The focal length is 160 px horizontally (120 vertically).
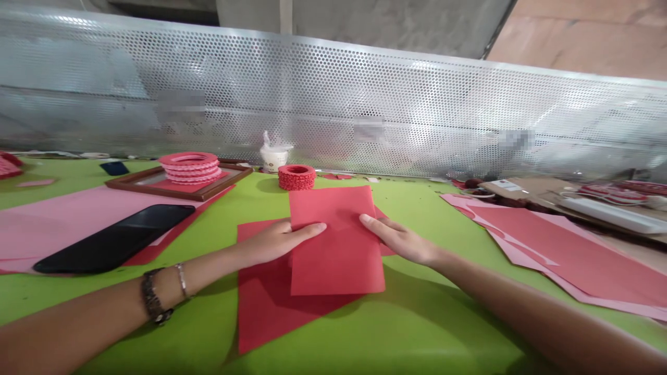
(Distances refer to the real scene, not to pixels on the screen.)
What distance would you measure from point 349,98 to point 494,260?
65.2 centimetres

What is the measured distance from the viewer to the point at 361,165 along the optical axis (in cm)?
73.9

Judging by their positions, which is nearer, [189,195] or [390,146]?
[189,195]

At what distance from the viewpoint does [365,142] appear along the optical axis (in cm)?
67.1

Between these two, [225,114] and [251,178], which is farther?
[225,114]

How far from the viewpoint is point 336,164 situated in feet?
2.42

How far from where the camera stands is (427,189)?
2.000ft

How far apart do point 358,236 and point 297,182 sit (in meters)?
0.31

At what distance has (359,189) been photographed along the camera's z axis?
0.709ft

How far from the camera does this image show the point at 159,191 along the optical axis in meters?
0.38

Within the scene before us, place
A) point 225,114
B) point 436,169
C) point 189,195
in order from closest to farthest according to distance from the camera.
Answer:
1. point 189,195
2. point 225,114
3. point 436,169

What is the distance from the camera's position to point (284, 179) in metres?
0.47

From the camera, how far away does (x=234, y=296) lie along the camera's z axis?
0.596 ft

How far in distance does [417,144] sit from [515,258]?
1.842 feet

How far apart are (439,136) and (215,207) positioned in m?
0.82

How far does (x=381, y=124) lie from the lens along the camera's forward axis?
61.7cm

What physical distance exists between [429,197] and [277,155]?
541 mm

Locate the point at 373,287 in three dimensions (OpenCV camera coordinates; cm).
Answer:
(4.8, 14.0, 17.3)

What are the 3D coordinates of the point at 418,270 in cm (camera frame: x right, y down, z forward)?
(12.9, 15.9, 23.5)

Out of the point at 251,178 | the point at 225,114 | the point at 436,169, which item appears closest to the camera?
the point at 251,178

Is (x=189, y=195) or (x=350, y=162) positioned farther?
(x=350, y=162)

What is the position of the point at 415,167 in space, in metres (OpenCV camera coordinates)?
(0.398, -0.116, 0.752)

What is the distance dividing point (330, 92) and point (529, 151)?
934mm
